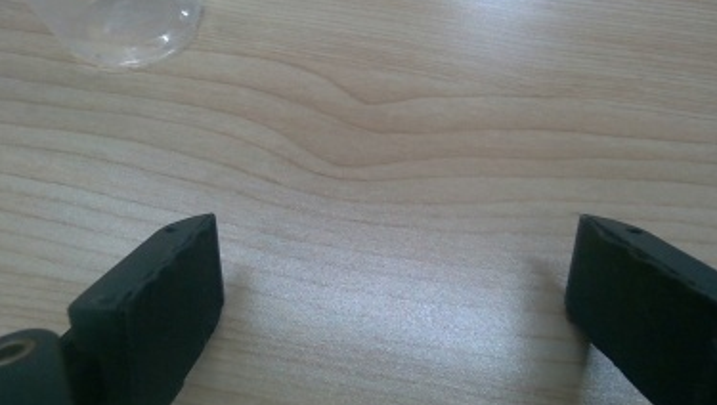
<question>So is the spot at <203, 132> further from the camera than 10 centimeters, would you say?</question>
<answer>yes</answer>
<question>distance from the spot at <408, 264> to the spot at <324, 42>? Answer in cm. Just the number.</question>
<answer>8.5</answer>
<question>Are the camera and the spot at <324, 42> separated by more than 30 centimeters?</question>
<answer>no</answer>
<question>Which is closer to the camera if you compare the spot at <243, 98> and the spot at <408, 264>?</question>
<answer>spot at <408, 264></answer>
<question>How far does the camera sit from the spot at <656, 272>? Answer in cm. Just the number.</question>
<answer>6.7</answer>
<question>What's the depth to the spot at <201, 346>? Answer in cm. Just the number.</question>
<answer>8.1</answer>
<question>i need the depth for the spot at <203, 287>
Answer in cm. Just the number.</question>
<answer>8.0</answer>
